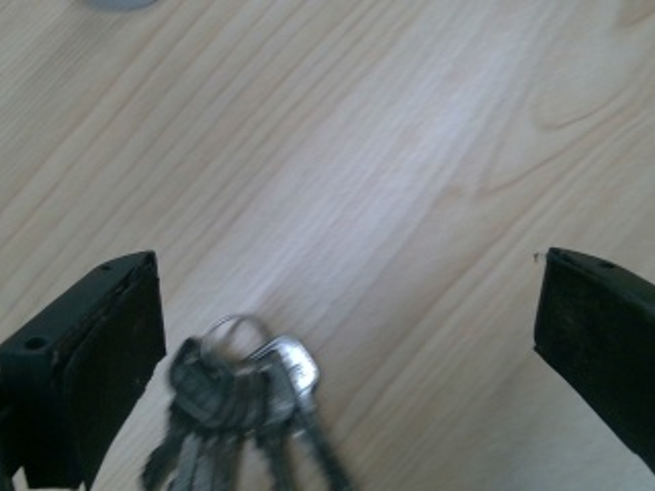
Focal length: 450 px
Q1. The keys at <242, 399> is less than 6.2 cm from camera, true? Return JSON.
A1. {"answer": false}

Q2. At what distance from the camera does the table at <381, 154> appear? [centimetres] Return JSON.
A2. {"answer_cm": 15}

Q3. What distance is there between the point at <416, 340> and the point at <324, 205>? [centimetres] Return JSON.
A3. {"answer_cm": 5}

